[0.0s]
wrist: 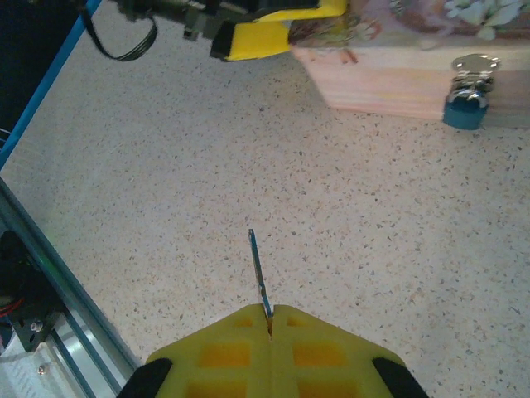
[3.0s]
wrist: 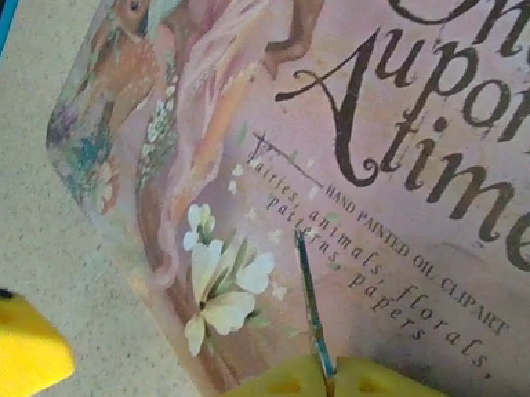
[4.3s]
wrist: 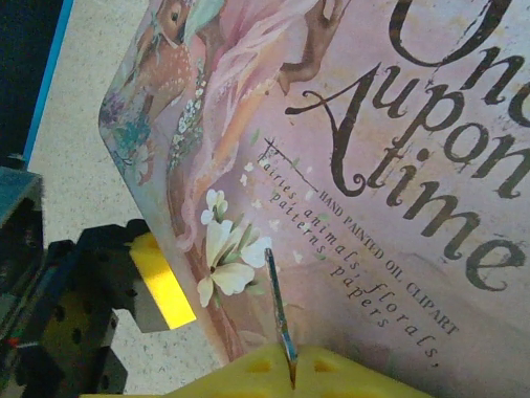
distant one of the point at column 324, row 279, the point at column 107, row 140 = The point at column 107, row 140.
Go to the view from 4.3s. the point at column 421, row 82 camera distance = 8.9 cm.
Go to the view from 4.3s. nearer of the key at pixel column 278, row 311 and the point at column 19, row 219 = The key at pixel column 278, row 311.
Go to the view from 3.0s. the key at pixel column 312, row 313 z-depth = 10.0 cm.
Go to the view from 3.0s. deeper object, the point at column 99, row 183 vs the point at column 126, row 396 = The point at column 126, row 396.
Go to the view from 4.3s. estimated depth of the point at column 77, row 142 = 45.8 cm.
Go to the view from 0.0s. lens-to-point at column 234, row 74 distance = 36.8 cm.
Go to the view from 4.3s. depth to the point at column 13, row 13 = 58.3 cm.
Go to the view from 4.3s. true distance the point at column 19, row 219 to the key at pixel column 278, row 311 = 9.1 cm.
